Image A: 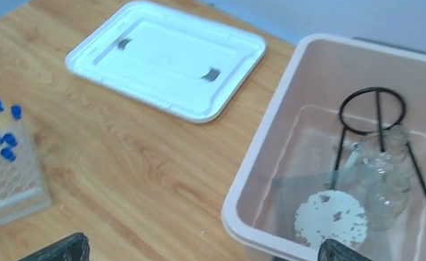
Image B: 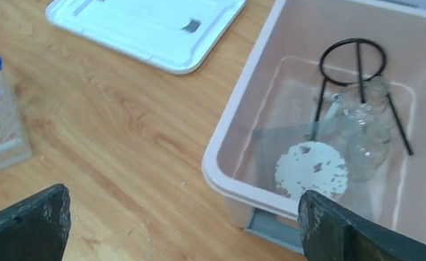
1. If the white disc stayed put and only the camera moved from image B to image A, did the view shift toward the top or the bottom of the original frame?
the top
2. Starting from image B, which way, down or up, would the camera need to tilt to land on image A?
up
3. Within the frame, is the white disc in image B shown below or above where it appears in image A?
above
